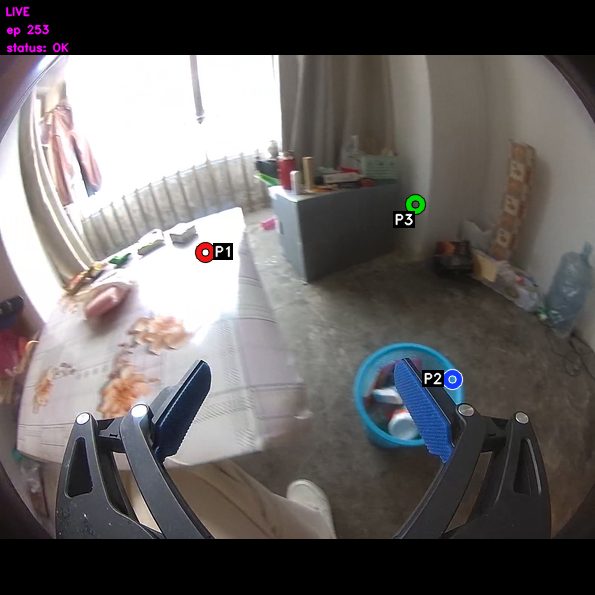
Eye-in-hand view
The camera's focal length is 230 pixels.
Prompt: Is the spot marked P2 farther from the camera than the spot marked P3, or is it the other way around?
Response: spot marked P3

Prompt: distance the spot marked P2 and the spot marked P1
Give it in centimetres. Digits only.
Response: 61.3

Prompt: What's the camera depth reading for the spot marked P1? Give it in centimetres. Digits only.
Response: 42.3

